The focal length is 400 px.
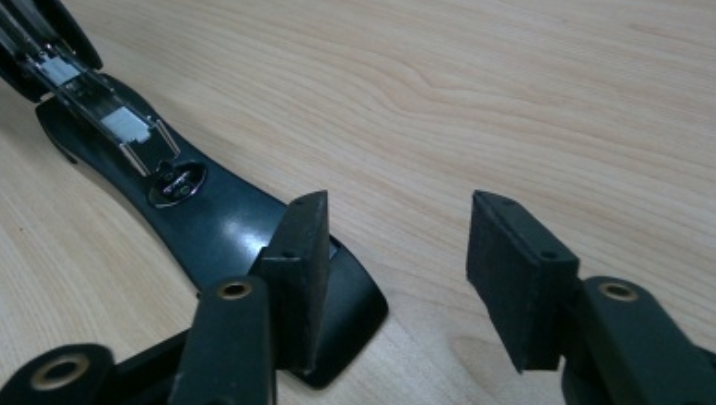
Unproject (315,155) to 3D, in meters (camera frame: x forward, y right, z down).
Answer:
(0.202, -0.021, -0.024)

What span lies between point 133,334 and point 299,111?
0.443ft

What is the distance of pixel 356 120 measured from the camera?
0.21 metres

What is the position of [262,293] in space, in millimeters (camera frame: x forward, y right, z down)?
(68, -16, 15)

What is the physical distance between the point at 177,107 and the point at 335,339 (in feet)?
0.60

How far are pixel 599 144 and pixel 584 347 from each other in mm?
146

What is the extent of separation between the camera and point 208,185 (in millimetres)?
178

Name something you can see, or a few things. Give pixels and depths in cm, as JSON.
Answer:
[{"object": "small oval metal plate", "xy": [177, 181], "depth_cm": 17.9}]

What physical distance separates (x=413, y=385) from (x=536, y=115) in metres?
0.14

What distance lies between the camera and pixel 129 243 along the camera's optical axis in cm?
18.3

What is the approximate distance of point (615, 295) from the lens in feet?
0.21

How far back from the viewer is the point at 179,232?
0.16 metres

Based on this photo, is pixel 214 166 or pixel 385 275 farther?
pixel 214 166

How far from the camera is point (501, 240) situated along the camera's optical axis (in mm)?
83

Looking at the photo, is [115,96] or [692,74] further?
[692,74]

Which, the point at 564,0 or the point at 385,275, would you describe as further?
the point at 564,0

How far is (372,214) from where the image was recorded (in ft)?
0.57

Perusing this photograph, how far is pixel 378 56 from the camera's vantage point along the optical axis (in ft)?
0.82
